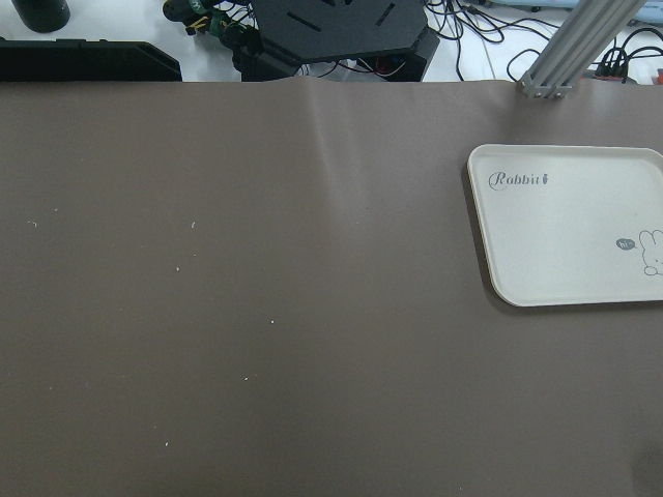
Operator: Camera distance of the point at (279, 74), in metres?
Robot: It's 0.647 metres away.
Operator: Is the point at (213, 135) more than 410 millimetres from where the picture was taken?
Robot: yes
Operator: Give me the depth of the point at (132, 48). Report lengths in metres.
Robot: 0.565 metres, roughly.
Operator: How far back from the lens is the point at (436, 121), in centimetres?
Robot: Maybe 65.4 centimetres.
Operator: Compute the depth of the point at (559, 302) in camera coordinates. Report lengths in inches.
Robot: I'd say 22.6 inches.
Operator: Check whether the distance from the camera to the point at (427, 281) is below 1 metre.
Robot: yes
